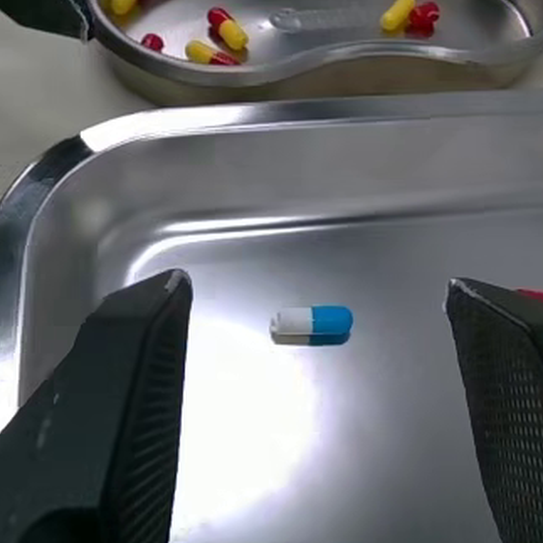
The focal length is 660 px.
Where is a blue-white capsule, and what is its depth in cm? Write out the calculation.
Location: (320, 325)
Edges: (271, 325), (352, 325)
Apparent size = 352 - 271 = 81 px
True size: about 2.2 cm
Depth = focal length * true size / apparent size = 660 * 2.2 / 81 = 17.9 cm
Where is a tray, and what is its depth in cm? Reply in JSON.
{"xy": [330, 468], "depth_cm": 15.8}
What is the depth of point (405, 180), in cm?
20.4
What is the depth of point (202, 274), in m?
0.188
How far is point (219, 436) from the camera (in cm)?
16.0
